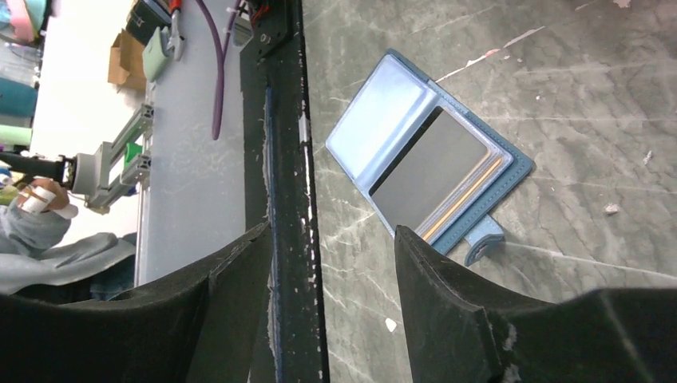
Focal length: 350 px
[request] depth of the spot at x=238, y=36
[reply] Approx. 49 centimetres
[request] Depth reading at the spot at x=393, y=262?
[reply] Approx. 26 centimetres
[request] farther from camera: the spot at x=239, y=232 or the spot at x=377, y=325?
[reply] The spot at x=239, y=232
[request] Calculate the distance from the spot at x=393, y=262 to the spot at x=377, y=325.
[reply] Approx. 5 centimetres
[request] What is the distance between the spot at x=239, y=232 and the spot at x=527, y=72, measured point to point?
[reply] Approx. 35 centimetres
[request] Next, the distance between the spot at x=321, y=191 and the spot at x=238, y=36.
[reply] Approx. 30 centimetres
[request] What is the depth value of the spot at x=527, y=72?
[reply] Approx. 21 centimetres
